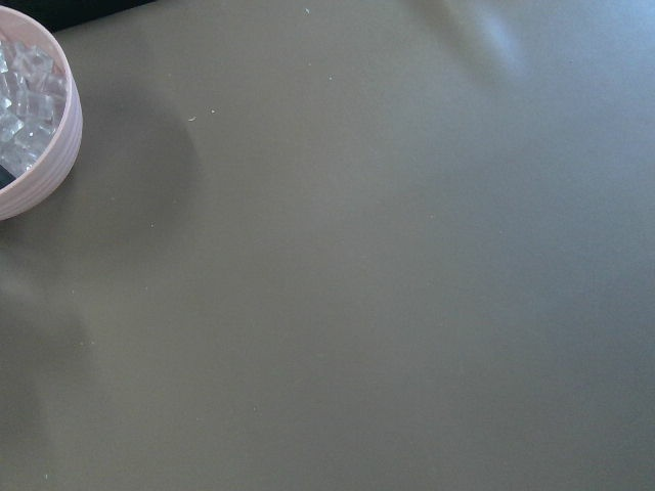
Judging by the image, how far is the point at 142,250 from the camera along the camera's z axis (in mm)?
458

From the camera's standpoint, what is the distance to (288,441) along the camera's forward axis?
1.364 ft

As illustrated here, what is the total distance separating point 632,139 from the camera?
523 millimetres

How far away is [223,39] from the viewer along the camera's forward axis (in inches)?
20.89

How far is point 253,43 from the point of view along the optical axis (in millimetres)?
531

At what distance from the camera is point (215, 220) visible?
1.544ft

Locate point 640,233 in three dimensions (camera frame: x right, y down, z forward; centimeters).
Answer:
(32.4, -1.4, 49.0)

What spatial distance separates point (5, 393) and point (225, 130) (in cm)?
31.8

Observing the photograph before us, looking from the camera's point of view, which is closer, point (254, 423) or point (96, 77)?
point (254, 423)

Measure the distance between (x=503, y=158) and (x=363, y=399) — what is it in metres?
0.290

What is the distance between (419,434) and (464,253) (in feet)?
0.582

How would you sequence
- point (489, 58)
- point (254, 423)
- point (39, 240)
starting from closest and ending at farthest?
1. point (254, 423)
2. point (39, 240)
3. point (489, 58)

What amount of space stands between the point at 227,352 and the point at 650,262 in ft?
1.412

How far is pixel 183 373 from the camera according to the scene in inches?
16.84

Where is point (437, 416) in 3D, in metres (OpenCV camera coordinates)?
(0.099, 0.153, 0.428)

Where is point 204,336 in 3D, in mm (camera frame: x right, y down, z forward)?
(-114, 82, 438)

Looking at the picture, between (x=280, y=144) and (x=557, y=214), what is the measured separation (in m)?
0.296

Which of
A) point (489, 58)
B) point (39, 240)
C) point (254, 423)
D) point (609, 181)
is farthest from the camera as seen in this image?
point (489, 58)

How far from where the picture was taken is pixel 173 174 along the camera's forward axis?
0.482 m

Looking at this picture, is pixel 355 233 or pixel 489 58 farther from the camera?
pixel 489 58

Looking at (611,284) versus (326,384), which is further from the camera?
(611,284)

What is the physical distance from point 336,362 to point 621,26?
0.524 m

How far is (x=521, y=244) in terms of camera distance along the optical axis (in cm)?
48.0
